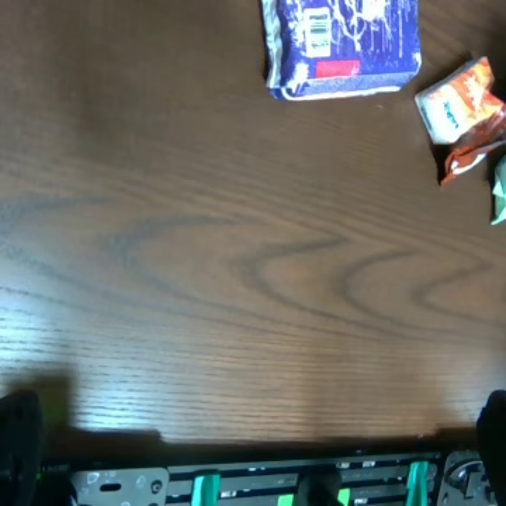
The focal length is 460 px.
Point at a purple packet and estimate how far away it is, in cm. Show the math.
Position in the image: (345, 44)
Opposite edges: (269, 49), (419, 49)
Size in the image = 419 − 269 = 150 px
Actual size ≈ 12.4 cm
Depth = focal length × actual size ÷ size in the image = 460 × 12.4 ÷ 150 = 38.0 cm
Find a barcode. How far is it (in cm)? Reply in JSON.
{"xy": [319, 26], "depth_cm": 33.8}
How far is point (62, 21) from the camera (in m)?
0.317
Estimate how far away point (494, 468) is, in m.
0.089
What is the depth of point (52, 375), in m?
0.344
